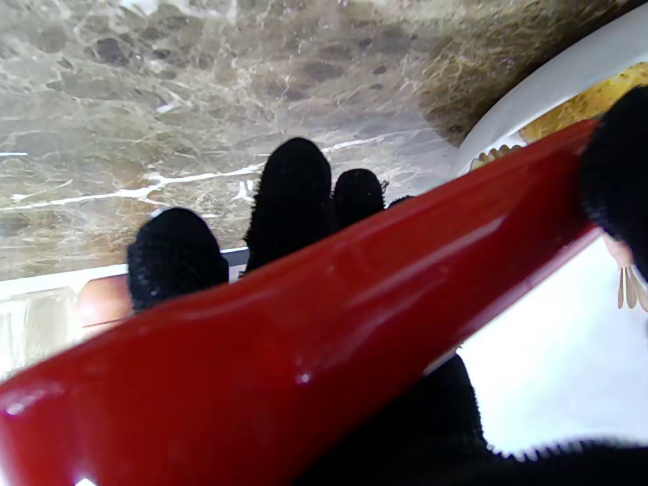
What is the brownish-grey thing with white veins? A marble-look surface
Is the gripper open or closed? It is closed around an object.
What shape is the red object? It is long and smooth with rounded edges, and looks wider toward the lower left.
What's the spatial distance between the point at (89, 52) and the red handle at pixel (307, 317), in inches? About 5.3 in.
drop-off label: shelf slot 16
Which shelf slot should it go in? Slot 16
